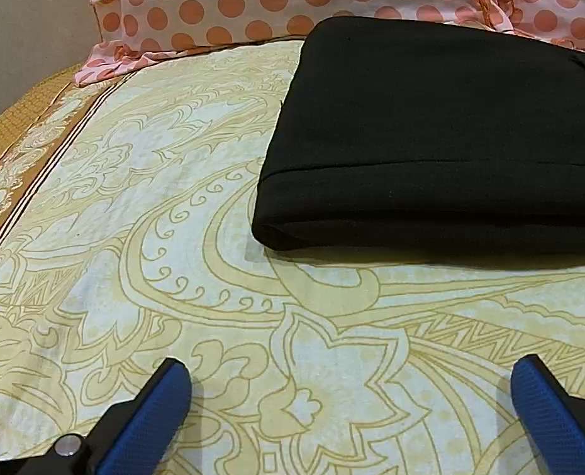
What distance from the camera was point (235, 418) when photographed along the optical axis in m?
0.114

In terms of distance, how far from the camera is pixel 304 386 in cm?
12.0

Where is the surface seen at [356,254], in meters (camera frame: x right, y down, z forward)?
(0.027, 0.007, 0.158)

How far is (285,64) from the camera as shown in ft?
1.044

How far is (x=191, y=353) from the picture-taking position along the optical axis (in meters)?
0.133

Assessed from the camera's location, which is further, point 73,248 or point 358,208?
point 73,248

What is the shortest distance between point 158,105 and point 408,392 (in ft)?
0.922

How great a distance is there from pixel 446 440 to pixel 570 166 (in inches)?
5.28

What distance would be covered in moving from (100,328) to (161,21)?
0.368 m

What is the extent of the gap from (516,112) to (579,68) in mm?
121

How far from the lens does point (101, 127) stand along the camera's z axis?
286 mm

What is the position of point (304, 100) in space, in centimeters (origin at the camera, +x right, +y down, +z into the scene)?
(0.5, -7.7, 20.9)

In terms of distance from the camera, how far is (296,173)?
170 millimetres

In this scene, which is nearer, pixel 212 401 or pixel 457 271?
pixel 212 401

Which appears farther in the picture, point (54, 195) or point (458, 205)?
point (54, 195)

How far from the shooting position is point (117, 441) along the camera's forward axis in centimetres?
7.5

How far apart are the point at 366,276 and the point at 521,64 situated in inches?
8.46

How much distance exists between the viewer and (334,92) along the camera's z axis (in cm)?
21.2

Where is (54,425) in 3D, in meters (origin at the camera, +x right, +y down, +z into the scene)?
(-0.094, 0.068, 0.114)

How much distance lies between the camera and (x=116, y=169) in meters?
0.230

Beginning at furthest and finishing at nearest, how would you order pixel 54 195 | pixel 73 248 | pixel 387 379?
1. pixel 54 195
2. pixel 73 248
3. pixel 387 379

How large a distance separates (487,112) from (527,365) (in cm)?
15.4

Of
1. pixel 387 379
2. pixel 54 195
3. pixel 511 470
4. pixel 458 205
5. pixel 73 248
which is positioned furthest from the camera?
pixel 54 195
